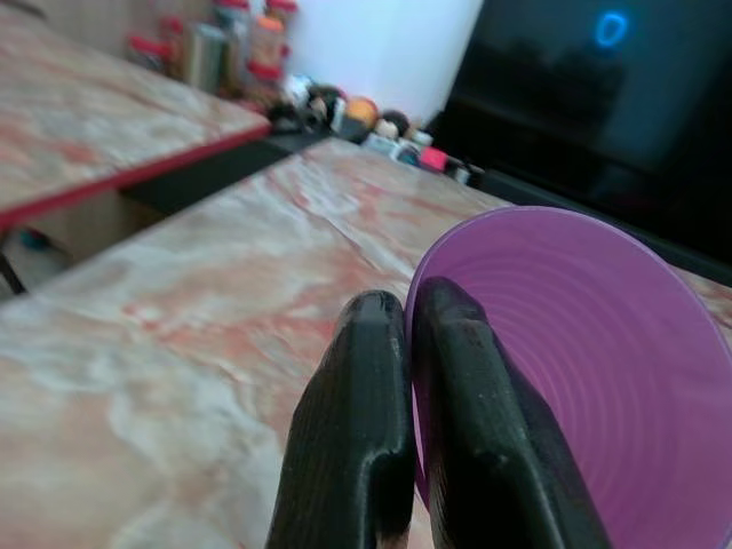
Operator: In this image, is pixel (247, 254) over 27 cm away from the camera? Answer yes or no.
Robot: yes
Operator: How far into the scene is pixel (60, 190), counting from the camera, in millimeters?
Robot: It's 444 mm away.
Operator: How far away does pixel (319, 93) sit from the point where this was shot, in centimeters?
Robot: Looks like 140.8 cm.
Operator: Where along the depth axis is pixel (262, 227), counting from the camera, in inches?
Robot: Around 19.3 in.
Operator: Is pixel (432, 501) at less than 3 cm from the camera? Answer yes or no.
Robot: no
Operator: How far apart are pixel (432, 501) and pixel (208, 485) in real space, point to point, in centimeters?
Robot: Approximately 20.8 cm.
